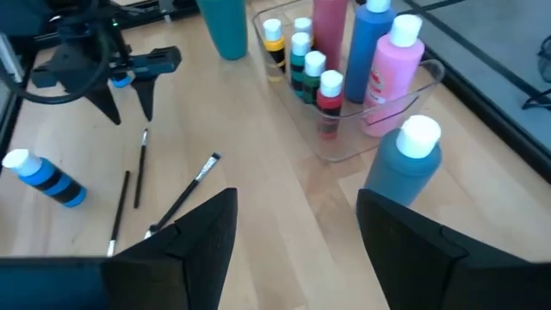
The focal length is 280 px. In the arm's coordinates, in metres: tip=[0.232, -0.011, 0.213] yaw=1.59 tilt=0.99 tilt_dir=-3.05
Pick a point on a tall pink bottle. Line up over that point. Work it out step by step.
Tall pink bottle: pixel (330, 22)
Going straight down, the gripper lands at: (306, 299)
Error right in the picture ~ 0.058 m
Error up in the picture ~ 0.343 m
Picture right, in the arm's axes = (cos(yaw), sin(yaw)) = (cos(1.59), sin(1.59)) = (-0.019, 1.000)
Picture up, in the arm's axes = (-sin(yaw), cos(yaw)) = (-1.000, -0.019)
Move = error right * picture right + error up * picture up = 0.058 * (-0.019, 1.000) + 0.343 * (-1.000, -0.019) = (-0.344, 0.051) m
Target = tip + move = (0.232, -0.011) + (-0.344, 0.051) = (-0.112, 0.040) m
Length of the move = sqrt((-0.344)**2 + 0.051**2) = 0.348 m
Lined up already (within 0.02 m)? 0.348 >= 0.02, so no
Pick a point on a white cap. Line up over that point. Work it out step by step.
White cap: pixel (419, 133)
Going straight down, the gripper lands at: (306, 299)
Error right in the picture ~ 0.092 m
Error up in the picture ~ 0.086 m
Picture right, in the arm's axes = (cos(yaw), sin(yaw)) = (cos(1.59), sin(1.59)) = (-0.019, 1.000)
Picture up, in the arm's axes = (-sin(yaw), cos(yaw)) = (-1.000, -0.019)
Move = error right * picture right + error up * picture up = 0.092 * (-0.019, 1.000) + 0.086 * (-1.000, -0.019) = (-0.088, 0.090) m
Target = tip + move = (0.232, -0.011) + (-0.088, 0.090) = (0.144, 0.079) m
Length of the move = sqrt((-0.088)**2 + 0.090**2) = 0.126 m
Lined up already (within 0.02 m)? 0.126 >= 0.02, so no
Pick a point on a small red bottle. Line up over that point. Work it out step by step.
Small red bottle: pixel (330, 91)
Going straight down, the gripper lands at: (306, 299)
Error right in the picture ~ 0.043 m
Error up in the picture ~ 0.214 m
Picture right, in the arm's axes = (cos(yaw), sin(yaw)) = (cos(1.59), sin(1.59)) = (-0.019, 1.000)
Picture up, in the arm's axes = (-sin(yaw), cos(yaw)) = (-1.000, -0.019)
Move = error right * picture right + error up * picture up = 0.043 * (-0.019, 1.000) + 0.214 * (-1.000, -0.019) = (-0.215, 0.039) m
Target = tip + move = (0.232, -0.011) + (-0.215, 0.039) = (0.017, 0.028) m
Length of the move = sqrt((-0.215)**2 + 0.039**2) = 0.219 m
Lined up already (within 0.02 m)? 0.219 >= 0.02, so no
